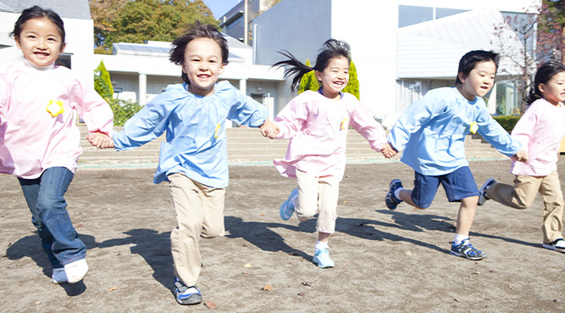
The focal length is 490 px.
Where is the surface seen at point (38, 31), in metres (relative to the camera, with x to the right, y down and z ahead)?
(-1.71, -0.87, 3.40)

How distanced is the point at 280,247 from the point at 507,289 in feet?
6.77

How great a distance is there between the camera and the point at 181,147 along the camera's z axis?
359 cm

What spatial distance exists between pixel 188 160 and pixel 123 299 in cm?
105

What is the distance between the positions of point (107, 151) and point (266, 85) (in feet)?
51.4

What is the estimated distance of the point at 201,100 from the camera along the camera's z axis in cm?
360

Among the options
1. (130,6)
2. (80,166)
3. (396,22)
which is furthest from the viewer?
(130,6)

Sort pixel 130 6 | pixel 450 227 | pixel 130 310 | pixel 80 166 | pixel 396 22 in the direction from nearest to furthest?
pixel 130 310
pixel 450 227
pixel 80 166
pixel 396 22
pixel 130 6

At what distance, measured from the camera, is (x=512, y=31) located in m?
26.9

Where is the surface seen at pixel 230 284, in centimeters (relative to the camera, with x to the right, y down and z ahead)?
(-39, 95, 362)

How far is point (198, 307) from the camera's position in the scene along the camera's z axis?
10.4 ft

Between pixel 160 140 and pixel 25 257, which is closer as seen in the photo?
pixel 25 257

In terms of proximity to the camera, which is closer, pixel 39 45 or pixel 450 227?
pixel 39 45

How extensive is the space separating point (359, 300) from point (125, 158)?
12.0m

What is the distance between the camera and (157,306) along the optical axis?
125 inches

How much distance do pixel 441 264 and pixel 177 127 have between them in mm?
2548

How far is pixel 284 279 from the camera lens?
12.3 ft

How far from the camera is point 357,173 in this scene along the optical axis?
39.5 feet

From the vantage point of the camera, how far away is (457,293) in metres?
3.47

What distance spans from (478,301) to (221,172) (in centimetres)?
203

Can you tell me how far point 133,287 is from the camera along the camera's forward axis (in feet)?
11.5

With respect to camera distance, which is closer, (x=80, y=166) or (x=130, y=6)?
(x=80, y=166)

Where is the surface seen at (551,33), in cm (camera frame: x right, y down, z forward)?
(1365, -622, 2461)
